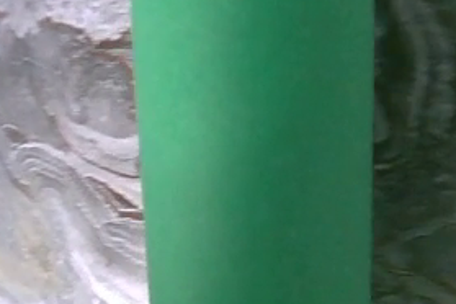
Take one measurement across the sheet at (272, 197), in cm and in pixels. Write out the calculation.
Real size ≈ 1.9 cm
Opposite edges: (144, 197), (371, 197)
Size in pixels = 371 - 144 = 227 px
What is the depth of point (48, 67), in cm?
17.3
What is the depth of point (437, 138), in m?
0.099
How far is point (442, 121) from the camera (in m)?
0.098
